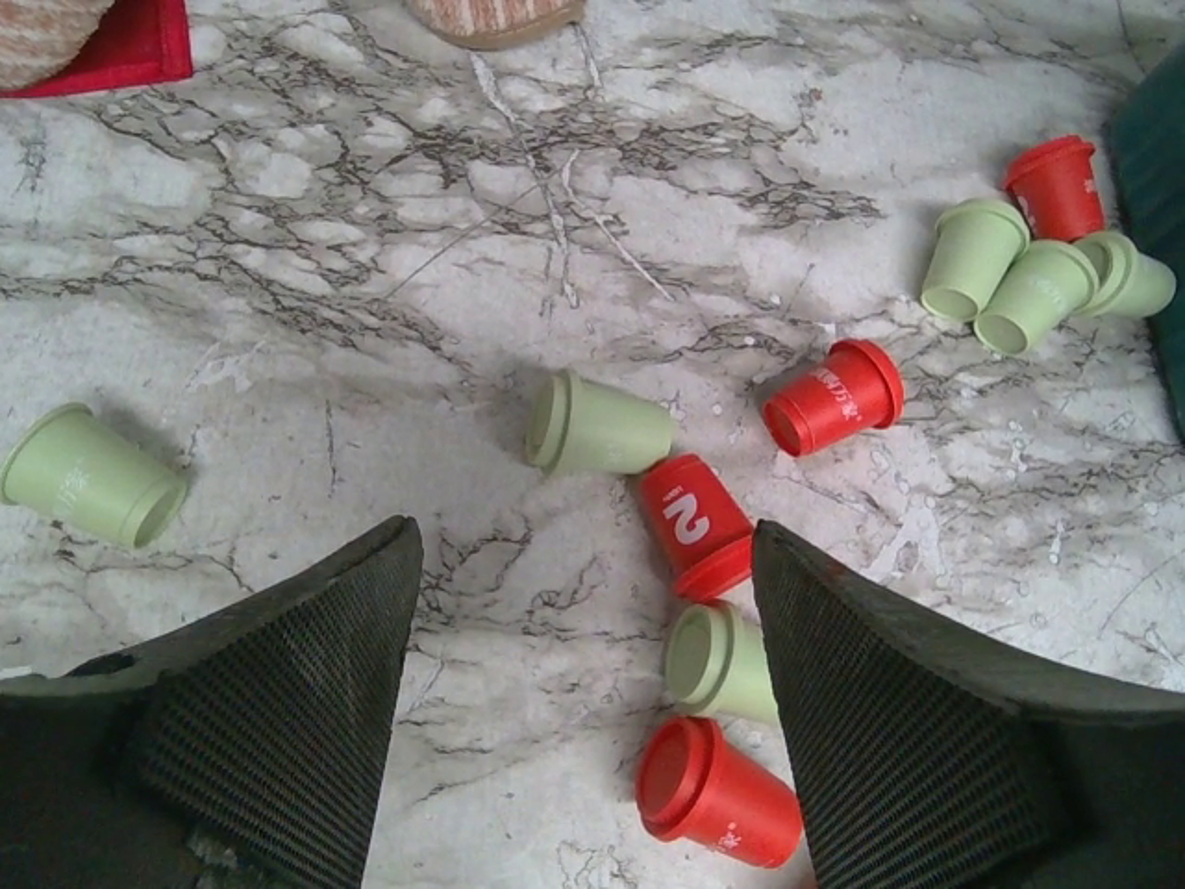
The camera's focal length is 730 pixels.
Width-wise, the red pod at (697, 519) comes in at 2.8 cm.
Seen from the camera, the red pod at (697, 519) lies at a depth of 22.8 cm.
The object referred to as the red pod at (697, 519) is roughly 4.6 cm long.
